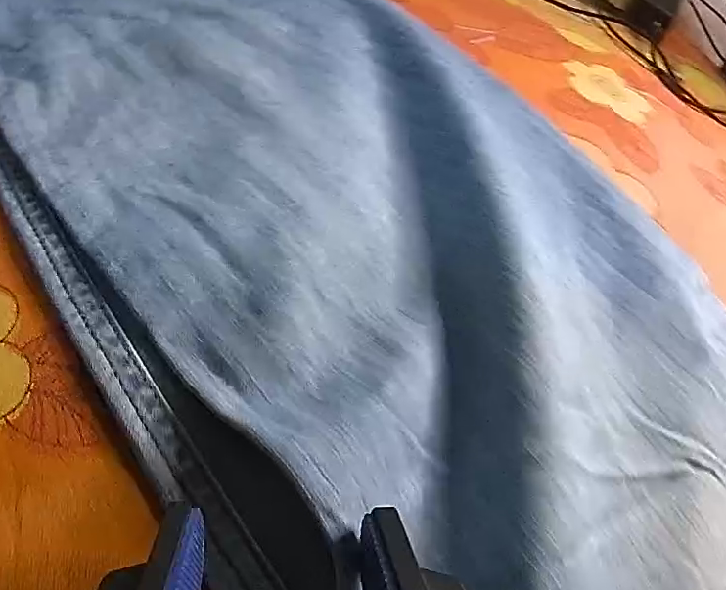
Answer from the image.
Which is nearer in depth, the point at (14, 589) or the point at (325, 149)? The point at (14, 589)
the camera and the point at (167, 458) less than 10 centimetres apart? Write 1 for yes and 0 for no. 0
How far is the point at (505, 149) to the point at (325, 149)? 7.7 centimetres
Is the point at (532, 504) more remote from the camera than the point at (52, 520)? Write 1 for yes and 0 for no. 1
Camera distance of the point at (547, 490)? 15.0 centimetres
Can you estimate how far the point at (547, 490) is from the point at (14, 589)? 13.8 centimetres
what is distance of the point at (505, 149) to the camera 24.6 centimetres
